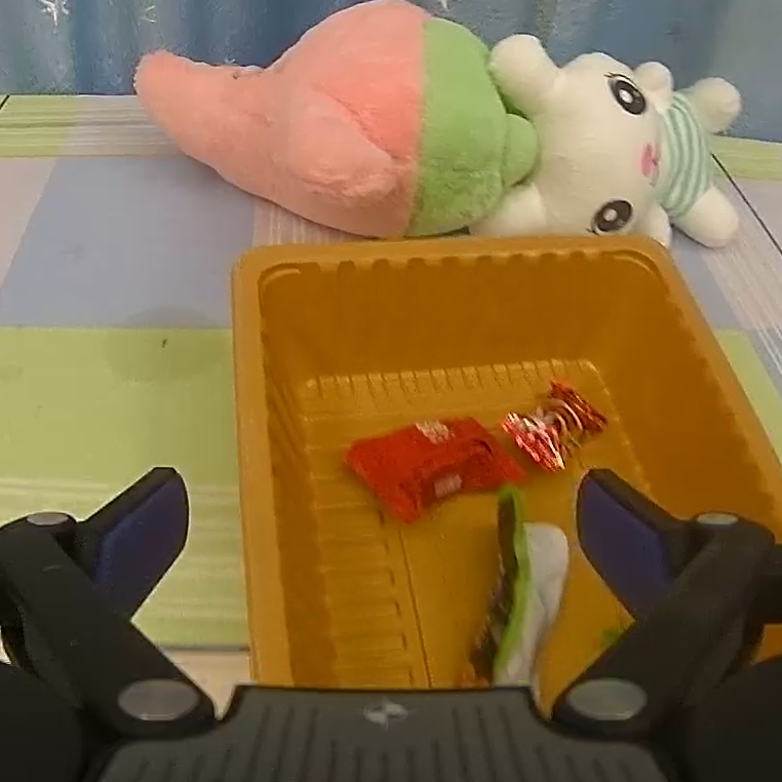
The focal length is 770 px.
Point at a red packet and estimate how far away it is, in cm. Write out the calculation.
Position in the image: (429, 462)
Edge pixels: (369, 487), (495, 441)
Size in pixels = √((495 − 369)² + (487 − 441)²) = 134 px
Actual size ≈ 5.9 cm
Depth = focal length × actual size / size in pixels = 770 × 5.9 / 134 = 33.9 cm
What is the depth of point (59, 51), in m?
0.59
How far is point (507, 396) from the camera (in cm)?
37.8
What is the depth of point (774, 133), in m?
0.66
